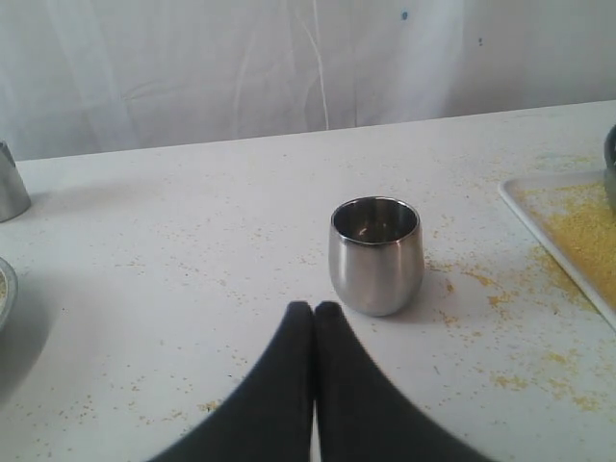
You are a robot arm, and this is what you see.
camera range to the surface at (586, 178)	53.9 centimeters.
depth to the surface at (482, 103)	77.9 centimeters.
distance to the surface at (562, 21) minus distance to the surface at (197, 399)	40.2 centimeters.
